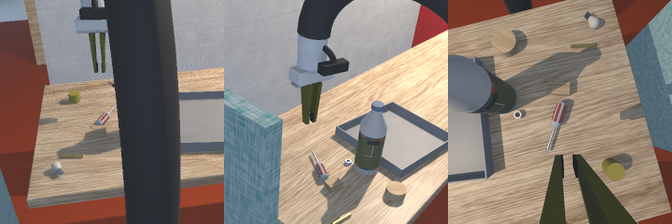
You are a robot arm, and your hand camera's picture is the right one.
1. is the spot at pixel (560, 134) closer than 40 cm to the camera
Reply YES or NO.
YES.
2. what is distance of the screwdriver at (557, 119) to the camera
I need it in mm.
Approx. 259 mm.
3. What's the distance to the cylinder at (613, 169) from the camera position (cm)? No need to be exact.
Approx. 25 cm.
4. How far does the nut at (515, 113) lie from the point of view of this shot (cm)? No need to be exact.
Approx. 27 cm.
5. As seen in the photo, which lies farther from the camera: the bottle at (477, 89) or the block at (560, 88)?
The block.
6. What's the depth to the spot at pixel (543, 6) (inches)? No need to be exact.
Approx. 11 in.
